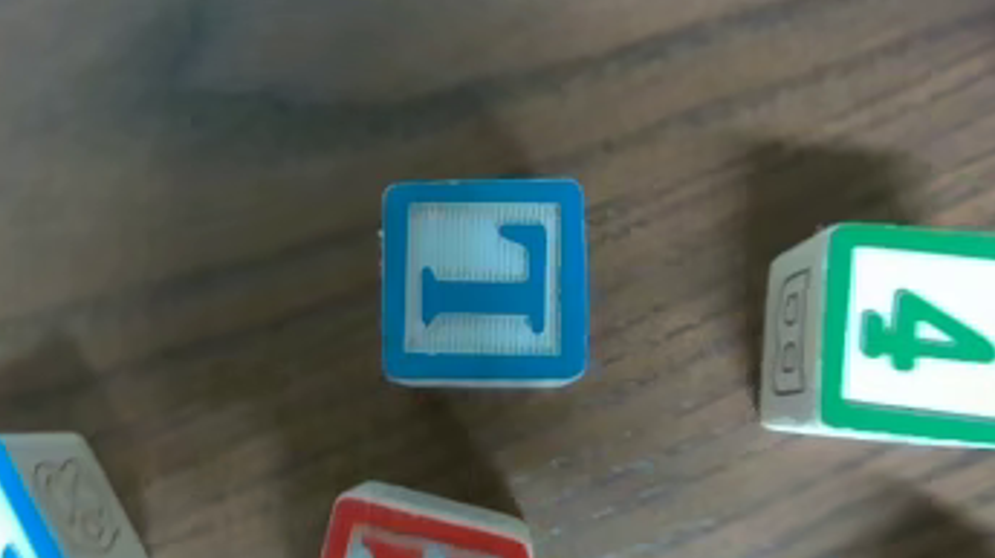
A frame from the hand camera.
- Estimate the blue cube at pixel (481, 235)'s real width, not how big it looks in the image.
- 3.0 centimetres
